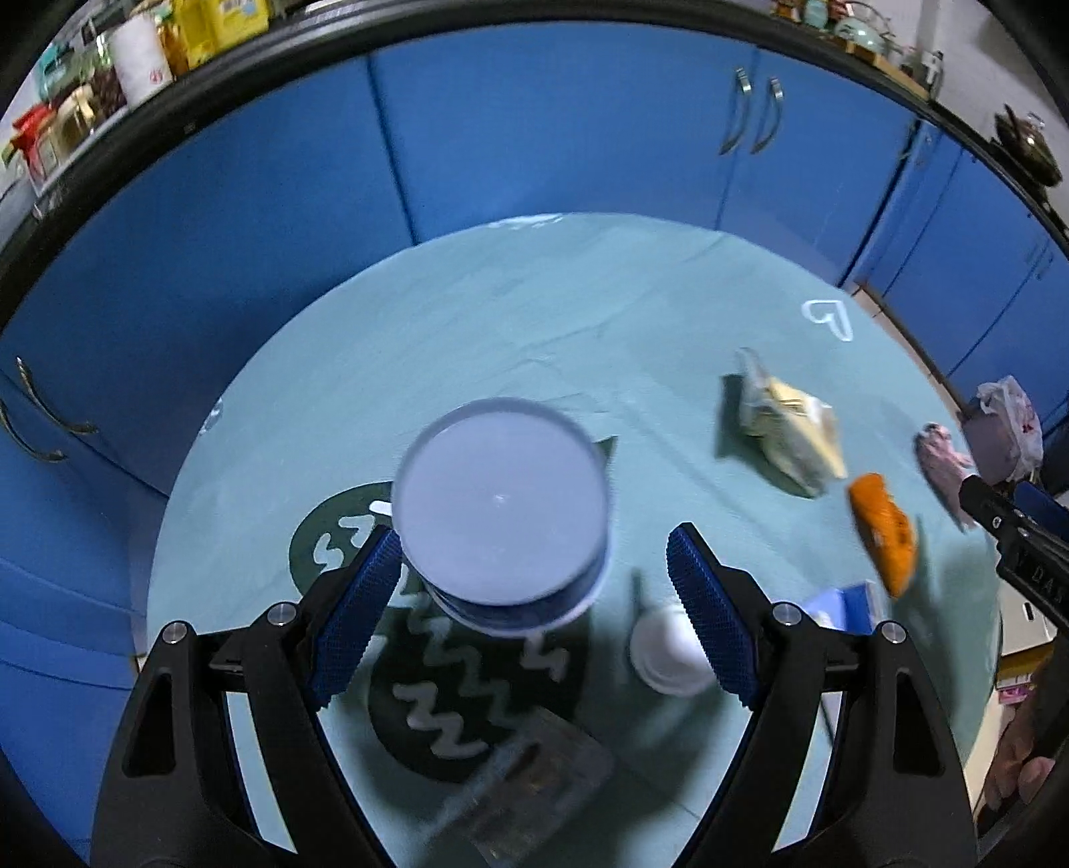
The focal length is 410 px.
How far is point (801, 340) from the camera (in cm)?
22.2
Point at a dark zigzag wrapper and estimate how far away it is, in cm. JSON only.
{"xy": [455, 708], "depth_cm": 13.6}
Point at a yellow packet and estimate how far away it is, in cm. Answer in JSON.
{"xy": [789, 428], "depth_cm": 15.0}
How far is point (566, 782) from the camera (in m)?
0.118
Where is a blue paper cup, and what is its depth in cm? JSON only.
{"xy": [502, 515], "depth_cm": 12.7}
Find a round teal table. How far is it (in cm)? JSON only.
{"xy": [468, 334], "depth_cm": 23.1}
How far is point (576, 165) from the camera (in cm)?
29.9
